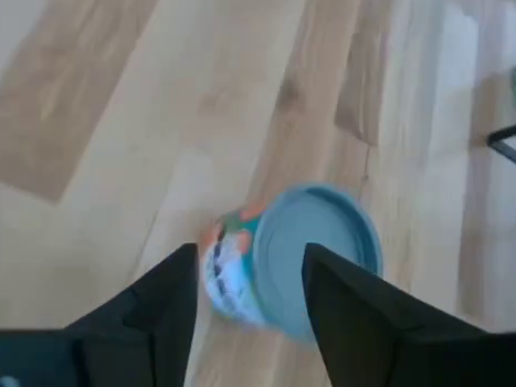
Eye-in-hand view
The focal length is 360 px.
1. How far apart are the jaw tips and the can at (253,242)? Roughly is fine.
~2 centimetres
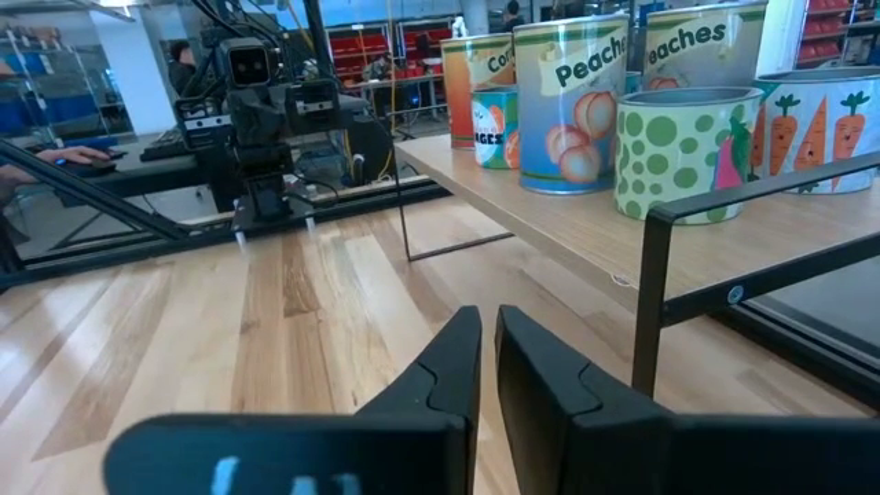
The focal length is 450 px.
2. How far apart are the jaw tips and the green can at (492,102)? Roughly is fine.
~26 centimetres
